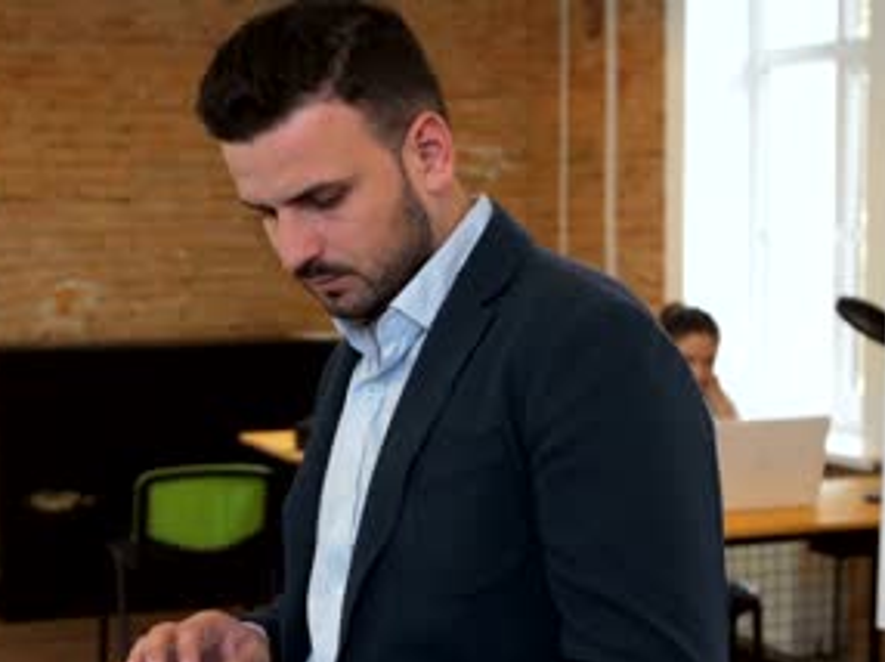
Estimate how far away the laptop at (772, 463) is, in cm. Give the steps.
Endpoints: (718, 462), (825, 462)
Physical size ≈ 27.8 cm
Apparent size = 825 − 718 = 107 px
Focal length ≈ 1640 px
Distance from the camera = focal length × physical size ÷ apparent size = 1640 × 27.8 ÷ 107 = 426.1 cm
